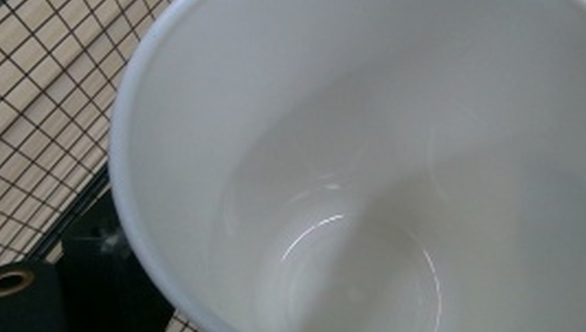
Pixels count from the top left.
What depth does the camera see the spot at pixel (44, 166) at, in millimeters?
275
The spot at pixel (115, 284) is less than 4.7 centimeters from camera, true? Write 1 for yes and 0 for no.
0
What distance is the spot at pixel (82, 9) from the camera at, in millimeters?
325
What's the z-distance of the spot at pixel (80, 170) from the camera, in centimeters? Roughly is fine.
27
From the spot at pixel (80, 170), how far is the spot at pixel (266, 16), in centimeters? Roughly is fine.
23
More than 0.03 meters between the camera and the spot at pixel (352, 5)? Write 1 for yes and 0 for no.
1
